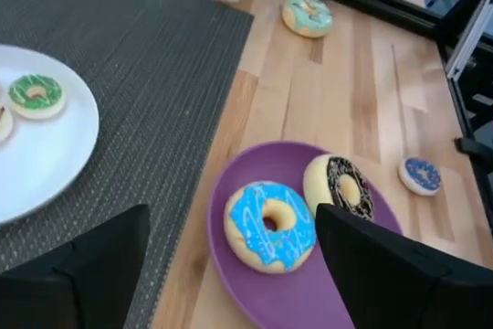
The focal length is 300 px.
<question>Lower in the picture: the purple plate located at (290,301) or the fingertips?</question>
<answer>The purple plate located at (290,301).</answer>
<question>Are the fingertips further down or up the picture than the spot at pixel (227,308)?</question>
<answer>Up.</answer>
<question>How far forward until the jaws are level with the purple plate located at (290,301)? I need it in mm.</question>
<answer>~99 millimetres.</answer>
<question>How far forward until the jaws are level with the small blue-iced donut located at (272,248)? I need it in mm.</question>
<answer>~106 millimetres.</answer>
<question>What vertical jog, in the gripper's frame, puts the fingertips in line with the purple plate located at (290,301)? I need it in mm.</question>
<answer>135 millimetres down.</answer>
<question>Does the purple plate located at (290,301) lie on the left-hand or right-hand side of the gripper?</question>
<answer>Right.</answer>
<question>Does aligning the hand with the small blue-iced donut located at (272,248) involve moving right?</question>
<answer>Yes.</answer>
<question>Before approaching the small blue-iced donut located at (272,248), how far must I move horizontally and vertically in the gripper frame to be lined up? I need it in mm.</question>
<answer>41 millimetres to the right, 87 millimetres down.</answer>
